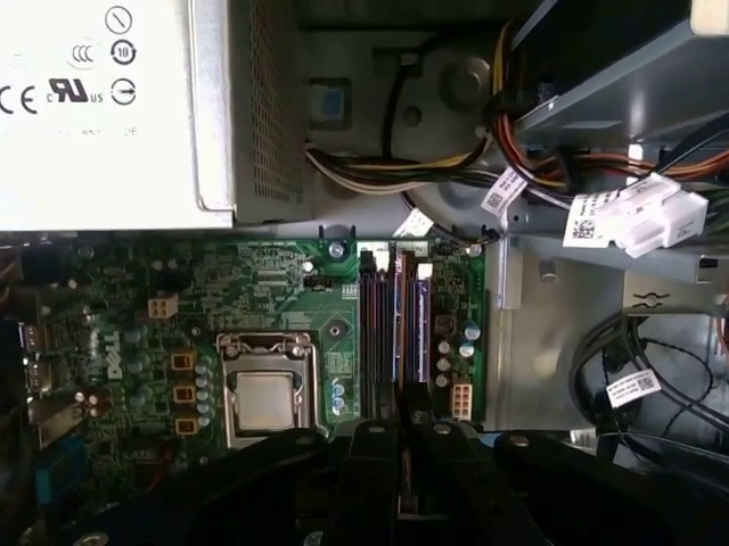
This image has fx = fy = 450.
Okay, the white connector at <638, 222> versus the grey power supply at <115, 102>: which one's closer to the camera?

grey power supply

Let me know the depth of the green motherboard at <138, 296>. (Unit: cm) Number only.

24.0

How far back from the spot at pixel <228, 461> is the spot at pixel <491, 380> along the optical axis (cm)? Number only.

16.2

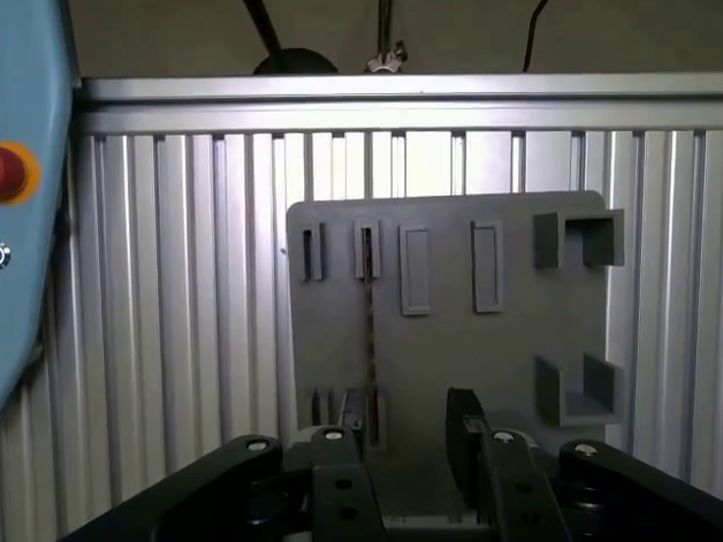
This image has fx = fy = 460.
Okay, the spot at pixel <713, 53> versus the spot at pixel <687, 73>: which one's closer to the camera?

spot at pixel <687, 73>

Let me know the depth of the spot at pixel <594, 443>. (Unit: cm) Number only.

11.2

